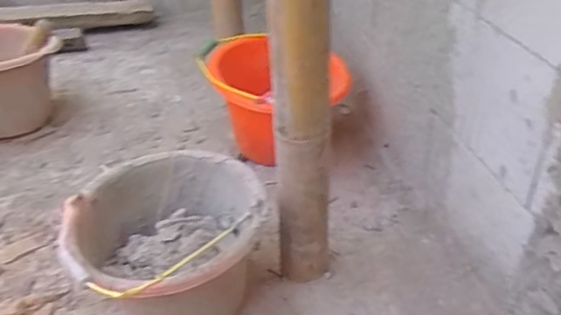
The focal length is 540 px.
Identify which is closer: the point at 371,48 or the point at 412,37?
the point at 412,37

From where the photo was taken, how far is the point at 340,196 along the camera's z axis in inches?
44.18

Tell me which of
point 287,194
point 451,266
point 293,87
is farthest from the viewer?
point 451,266

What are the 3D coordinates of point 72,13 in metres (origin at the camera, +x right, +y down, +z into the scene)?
(-0.672, -0.467, 1.874)

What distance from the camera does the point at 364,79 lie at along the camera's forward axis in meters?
1.326

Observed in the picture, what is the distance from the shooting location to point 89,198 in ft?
2.705

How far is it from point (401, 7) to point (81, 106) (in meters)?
0.879

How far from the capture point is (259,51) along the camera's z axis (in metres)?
1.247

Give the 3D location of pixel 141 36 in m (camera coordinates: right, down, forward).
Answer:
(-0.474, -0.417, 1.949)

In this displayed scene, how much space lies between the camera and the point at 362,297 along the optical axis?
0.886m

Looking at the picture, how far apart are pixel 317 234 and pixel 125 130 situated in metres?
0.731

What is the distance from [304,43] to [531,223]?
40.3cm

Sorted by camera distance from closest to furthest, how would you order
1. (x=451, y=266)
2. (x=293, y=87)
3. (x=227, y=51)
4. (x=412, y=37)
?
(x=293, y=87) < (x=451, y=266) < (x=412, y=37) < (x=227, y=51)

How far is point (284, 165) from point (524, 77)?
35.9 cm

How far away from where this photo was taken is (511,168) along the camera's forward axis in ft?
2.446

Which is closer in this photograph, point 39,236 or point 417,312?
point 417,312

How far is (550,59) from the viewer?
631 millimetres

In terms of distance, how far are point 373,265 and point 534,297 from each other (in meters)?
0.300

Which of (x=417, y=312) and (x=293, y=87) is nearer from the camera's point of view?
(x=293, y=87)

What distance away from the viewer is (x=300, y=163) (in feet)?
2.582

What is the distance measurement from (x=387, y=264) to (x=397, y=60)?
441mm

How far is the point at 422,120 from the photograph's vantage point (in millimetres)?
1020

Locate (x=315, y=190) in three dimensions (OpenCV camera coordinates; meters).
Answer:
(0.053, 0.051, 0.814)
